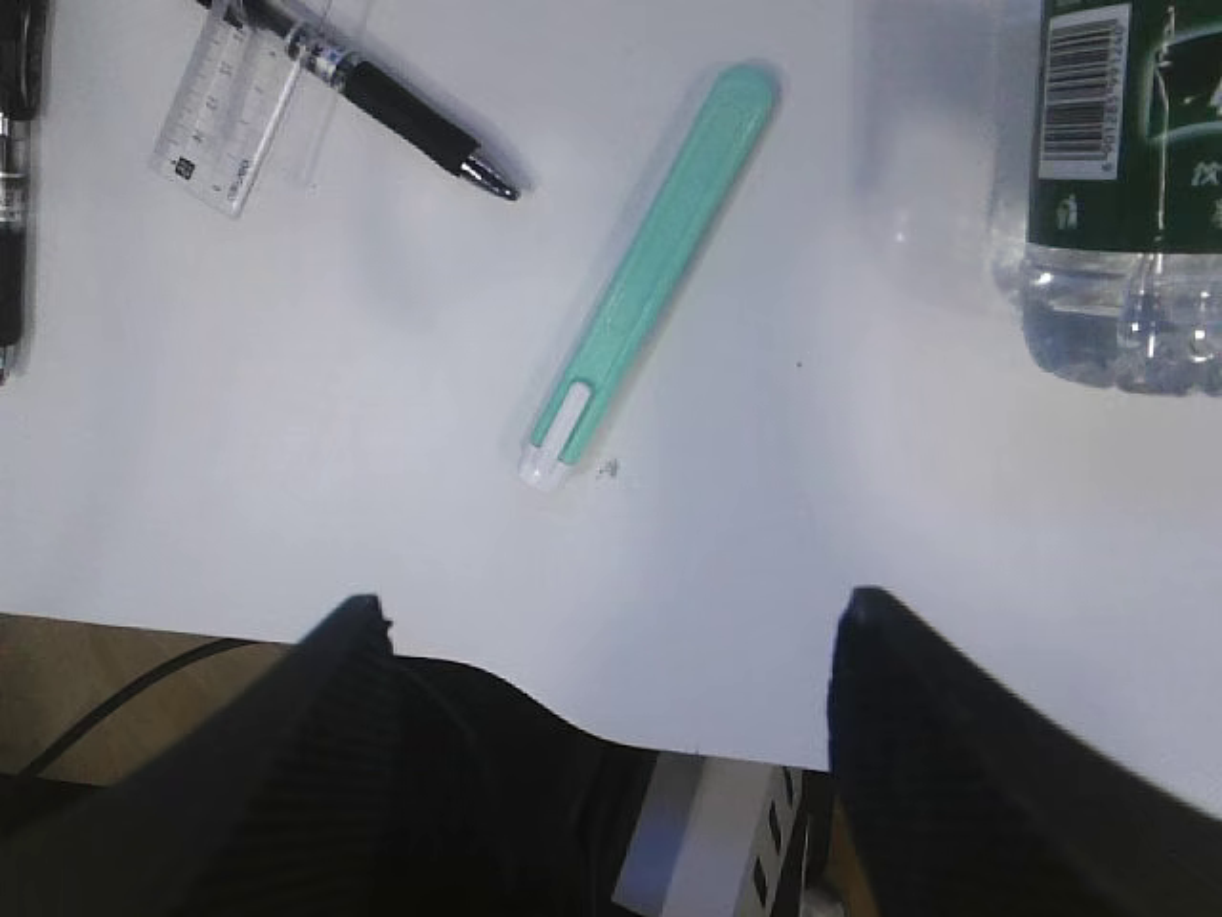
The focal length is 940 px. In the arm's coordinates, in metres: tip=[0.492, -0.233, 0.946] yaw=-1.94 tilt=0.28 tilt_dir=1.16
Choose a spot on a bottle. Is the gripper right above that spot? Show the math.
Bottle: at (1121, 266)
Spot straight below the gripper: (747, 299)
Offset right in the picture ≈ 0.077 m
Offset up in the picture ≈ 0.026 m
Picture right, in the arm's axes = (cos(yaw), sin(yaw)) = (cos(-1.94), sin(-1.94)) = (-0.361, -0.933)
Picture up, in the arm's axes = (-sin(yaw), cos(yaw)) = (0.933, -0.361)
Move = offset right × picture right + offset up × picture up = 0.077 × (-0.361, -0.933) + 0.026 × (0.933, -0.361) = (-0.004, -0.081) m
New position = tip + move = (0.492, -0.233) + (-0.004, -0.081) = (0.488, -0.314) m
Length of the move = √((-0.004)² + (-0.081)²) = 0.081 m
Lined up (within 0.02 m)? 0.081 ≥ 0.02, so no
